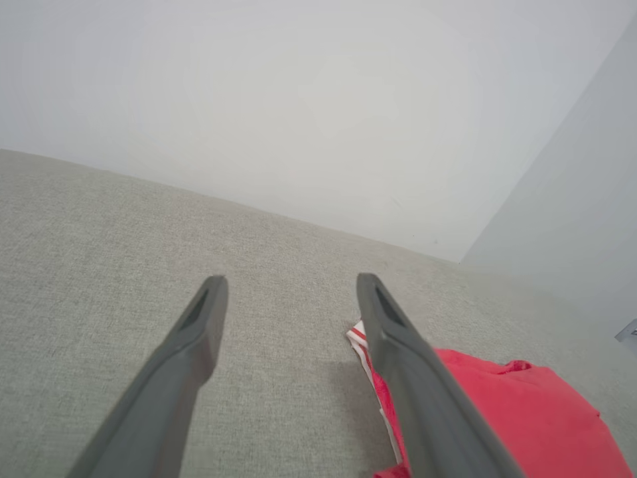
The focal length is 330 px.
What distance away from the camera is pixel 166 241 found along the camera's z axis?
0.999ft

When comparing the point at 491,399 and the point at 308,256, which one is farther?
the point at 308,256

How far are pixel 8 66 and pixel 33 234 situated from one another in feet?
1.41

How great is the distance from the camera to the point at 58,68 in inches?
19.25

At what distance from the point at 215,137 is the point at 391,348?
594 millimetres

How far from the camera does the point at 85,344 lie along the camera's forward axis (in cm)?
19.1

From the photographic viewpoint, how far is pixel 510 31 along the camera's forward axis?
1.965 feet

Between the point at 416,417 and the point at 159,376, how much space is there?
0.178ft

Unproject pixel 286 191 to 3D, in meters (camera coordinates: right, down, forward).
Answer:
(-0.063, -0.099, 0.672)

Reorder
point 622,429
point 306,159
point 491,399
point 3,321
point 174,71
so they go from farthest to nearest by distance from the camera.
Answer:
1. point 306,159
2. point 174,71
3. point 622,429
4. point 491,399
5. point 3,321

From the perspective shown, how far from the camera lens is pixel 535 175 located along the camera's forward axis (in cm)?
78.7

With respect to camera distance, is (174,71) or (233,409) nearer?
(233,409)

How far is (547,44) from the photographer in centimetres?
62.4

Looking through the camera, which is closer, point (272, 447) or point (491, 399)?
point (272, 447)

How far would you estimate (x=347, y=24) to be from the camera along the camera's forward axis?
543 mm

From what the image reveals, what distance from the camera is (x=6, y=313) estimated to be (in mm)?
188

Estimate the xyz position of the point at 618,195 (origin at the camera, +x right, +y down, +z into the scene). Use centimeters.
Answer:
(74.4, -10.8, 81.7)

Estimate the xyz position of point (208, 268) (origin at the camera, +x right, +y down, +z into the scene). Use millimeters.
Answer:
(-100, 27, 290)

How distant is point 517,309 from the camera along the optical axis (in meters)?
0.47

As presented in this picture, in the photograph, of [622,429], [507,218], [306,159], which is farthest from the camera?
[507,218]

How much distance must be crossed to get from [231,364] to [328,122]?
511 millimetres

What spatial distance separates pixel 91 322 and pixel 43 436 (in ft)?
0.24

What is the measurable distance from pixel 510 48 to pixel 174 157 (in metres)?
0.65
